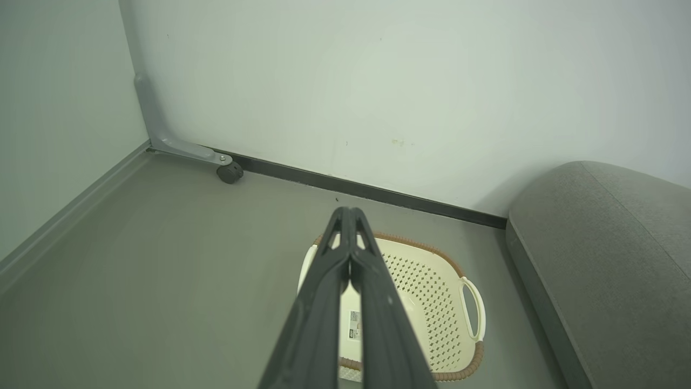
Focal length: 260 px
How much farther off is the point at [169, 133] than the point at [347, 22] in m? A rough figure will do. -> approximately 0.16 meters
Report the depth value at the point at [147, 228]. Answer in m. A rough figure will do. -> approximately 0.57 meters
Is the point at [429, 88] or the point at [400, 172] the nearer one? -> the point at [429, 88]
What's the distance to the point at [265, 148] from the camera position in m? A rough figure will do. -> approximately 0.72 meters
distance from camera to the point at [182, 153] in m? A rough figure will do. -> approximately 0.68 meters
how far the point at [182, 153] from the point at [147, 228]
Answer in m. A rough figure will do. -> approximately 0.22 meters
